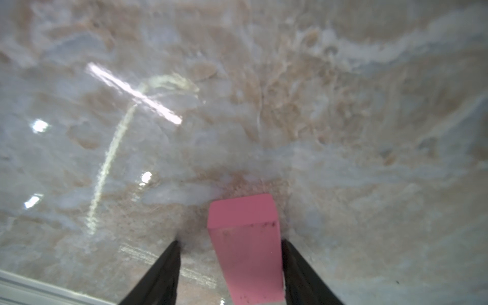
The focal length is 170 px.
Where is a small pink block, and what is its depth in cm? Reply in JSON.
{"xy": [243, 226], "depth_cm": 6.7}
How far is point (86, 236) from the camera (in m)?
0.092
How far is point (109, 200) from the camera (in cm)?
8.1
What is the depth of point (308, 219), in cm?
8.6
